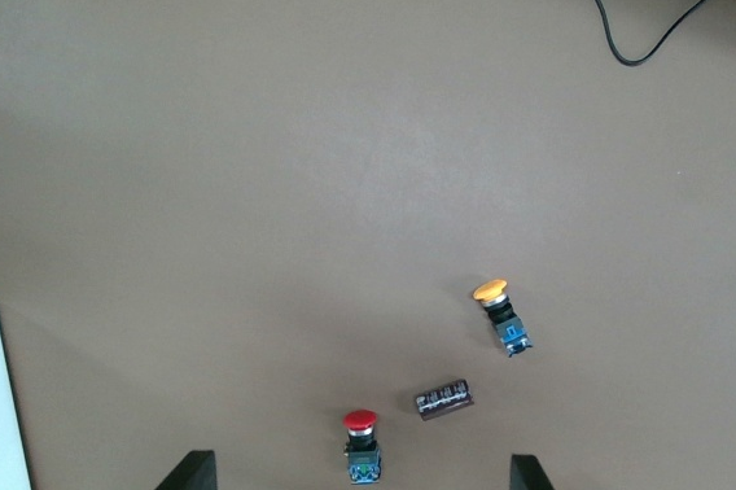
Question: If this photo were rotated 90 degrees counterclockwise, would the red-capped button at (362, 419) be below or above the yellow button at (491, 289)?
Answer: Below.

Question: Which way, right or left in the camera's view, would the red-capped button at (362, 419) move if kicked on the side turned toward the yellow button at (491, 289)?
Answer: Left.

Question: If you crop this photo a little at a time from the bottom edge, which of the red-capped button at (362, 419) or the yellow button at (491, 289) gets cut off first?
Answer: The red-capped button.

